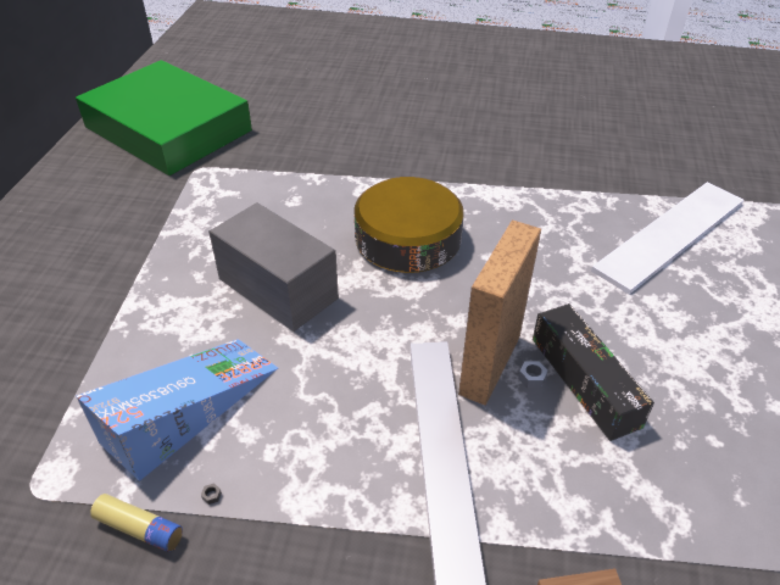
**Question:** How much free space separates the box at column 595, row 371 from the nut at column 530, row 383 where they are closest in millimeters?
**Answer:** About 9 mm

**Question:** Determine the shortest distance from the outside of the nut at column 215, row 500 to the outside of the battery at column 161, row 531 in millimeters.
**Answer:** About 20 mm

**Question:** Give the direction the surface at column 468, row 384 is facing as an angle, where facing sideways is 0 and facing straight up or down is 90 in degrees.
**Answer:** About 0 degrees

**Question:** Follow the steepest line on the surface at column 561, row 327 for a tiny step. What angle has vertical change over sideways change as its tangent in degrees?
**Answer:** About 1 degree

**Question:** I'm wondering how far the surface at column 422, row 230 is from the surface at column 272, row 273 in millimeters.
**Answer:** About 119 mm

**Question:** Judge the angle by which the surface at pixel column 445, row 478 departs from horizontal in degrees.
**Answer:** About 0 degrees

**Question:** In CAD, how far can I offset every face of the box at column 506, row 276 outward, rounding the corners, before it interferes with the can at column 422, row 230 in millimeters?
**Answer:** About 70 mm

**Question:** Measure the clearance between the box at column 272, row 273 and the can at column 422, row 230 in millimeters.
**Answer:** About 42 mm

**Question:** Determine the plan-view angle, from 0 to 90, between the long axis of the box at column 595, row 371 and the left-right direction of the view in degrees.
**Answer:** About 67 degrees

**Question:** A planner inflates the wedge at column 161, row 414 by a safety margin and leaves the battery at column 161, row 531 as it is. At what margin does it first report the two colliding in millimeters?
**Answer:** About 17 mm

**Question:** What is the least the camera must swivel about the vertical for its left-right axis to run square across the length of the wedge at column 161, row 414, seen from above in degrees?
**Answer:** About 39 degrees

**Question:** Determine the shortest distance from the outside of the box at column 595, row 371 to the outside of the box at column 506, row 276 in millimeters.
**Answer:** About 8 mm

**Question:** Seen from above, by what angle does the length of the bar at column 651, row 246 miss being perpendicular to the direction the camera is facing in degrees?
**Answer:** About 42 degrees

